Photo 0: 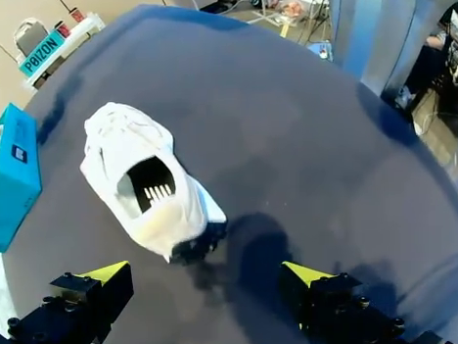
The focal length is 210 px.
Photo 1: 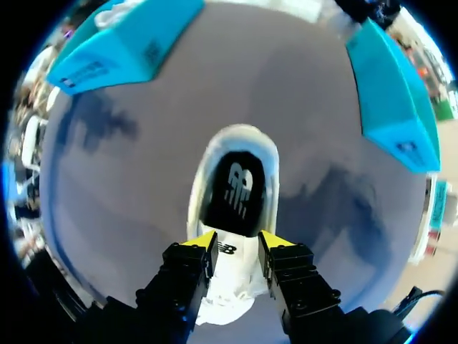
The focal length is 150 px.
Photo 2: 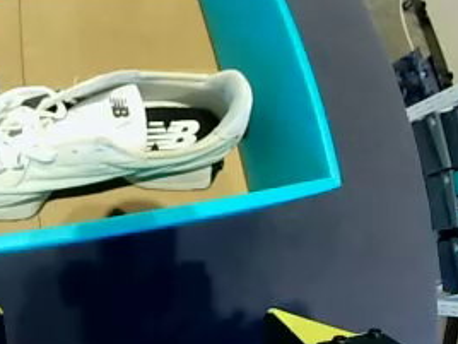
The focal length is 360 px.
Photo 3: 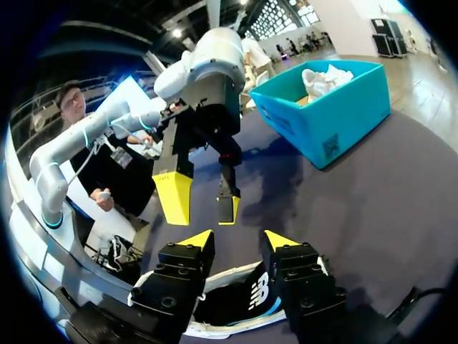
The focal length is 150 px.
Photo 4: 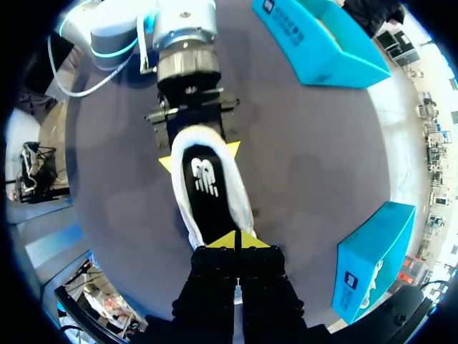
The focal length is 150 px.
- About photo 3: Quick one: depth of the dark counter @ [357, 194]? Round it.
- 20cm
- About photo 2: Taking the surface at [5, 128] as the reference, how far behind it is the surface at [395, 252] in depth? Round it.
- 24cm
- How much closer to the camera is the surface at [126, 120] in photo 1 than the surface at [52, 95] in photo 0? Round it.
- 32cm
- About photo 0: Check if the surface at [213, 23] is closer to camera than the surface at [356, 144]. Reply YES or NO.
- NO
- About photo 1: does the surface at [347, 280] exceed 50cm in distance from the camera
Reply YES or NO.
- NO
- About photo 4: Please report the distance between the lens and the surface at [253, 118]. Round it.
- 26cm
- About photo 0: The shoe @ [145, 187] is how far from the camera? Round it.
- 24cm
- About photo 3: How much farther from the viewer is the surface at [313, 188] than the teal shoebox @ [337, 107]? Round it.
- 6cm
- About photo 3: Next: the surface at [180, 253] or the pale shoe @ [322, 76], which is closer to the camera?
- the surface at [180, 253]
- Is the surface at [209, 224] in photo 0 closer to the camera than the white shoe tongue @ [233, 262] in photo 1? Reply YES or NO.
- NO
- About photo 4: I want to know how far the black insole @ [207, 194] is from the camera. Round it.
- 22cm
